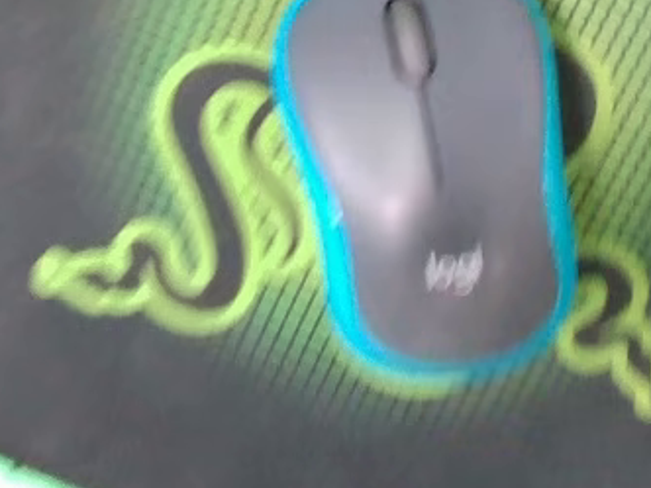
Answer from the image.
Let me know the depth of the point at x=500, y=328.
25.1 centimetres.
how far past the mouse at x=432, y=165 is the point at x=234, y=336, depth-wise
4.5 centimetres.
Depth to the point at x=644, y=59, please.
26.8 centimetres.
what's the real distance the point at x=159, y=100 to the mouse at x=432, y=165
6.9 centimetres.
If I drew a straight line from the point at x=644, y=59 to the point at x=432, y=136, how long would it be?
6.2 centimetres.
